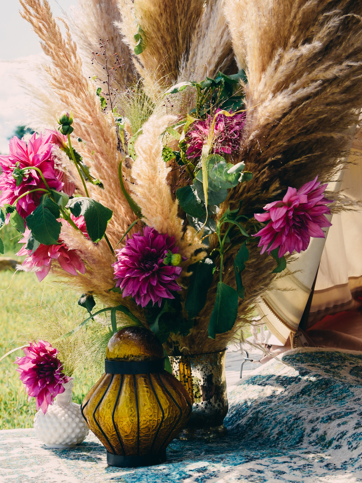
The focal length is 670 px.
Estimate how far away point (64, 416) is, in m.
1.610
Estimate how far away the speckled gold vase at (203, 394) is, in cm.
158.9
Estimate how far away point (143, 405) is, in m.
1.370
